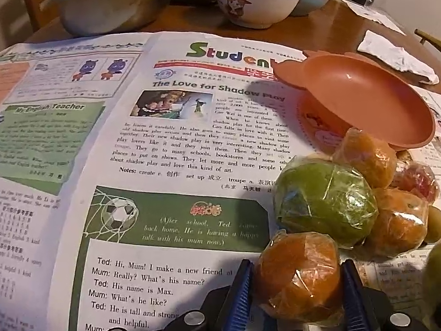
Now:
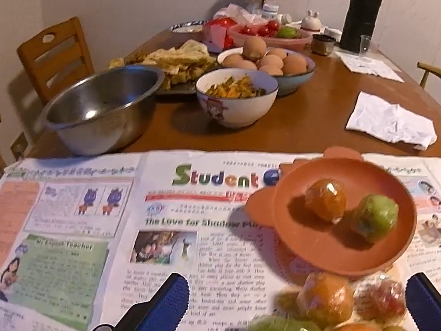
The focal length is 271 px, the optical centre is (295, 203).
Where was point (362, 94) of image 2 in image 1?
[369, 31]
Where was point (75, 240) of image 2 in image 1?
[63, 103]
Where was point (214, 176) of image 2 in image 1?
[232, 54]
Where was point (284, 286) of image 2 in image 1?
[310, 153]
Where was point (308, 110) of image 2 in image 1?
[321, 30]
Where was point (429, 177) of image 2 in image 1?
[435, 106]
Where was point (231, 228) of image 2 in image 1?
[250, 96]
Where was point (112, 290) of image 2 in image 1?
[102, 142]
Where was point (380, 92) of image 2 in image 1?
[385, 35]
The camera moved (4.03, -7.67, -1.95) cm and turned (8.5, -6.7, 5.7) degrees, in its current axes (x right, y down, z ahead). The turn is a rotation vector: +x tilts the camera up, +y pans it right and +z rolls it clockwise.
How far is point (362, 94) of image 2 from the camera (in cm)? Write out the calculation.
Match in image 1: (369, 31)
Lens distortion: too large to triangulate
Depth by eye ≈ 51.0 cm
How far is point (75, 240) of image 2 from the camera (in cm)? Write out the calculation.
Match in image 1: (63, 103)
Lens distortion: too large to triangulate
Depth by eye ≈ 19.8 cm
